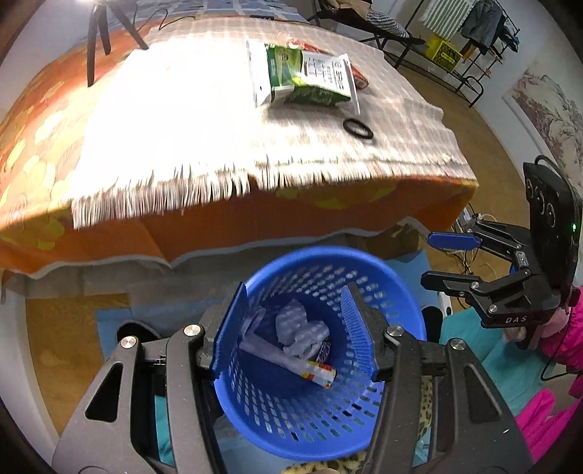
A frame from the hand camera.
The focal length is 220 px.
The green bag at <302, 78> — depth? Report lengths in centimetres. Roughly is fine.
It's 22cm away.
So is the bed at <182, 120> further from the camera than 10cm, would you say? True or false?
True.
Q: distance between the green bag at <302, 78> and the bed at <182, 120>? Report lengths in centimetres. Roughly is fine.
Close to 15cm.
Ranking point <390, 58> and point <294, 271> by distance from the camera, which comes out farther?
That's point <390, 58>.
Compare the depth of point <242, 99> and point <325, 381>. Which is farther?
Point <325, 381> is farther.
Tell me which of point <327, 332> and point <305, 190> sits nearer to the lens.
Going with point <305, 190>.
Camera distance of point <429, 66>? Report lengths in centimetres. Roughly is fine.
It's roughly 174cm from the lens.
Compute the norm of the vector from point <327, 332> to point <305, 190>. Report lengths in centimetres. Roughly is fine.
Close to 30cm.
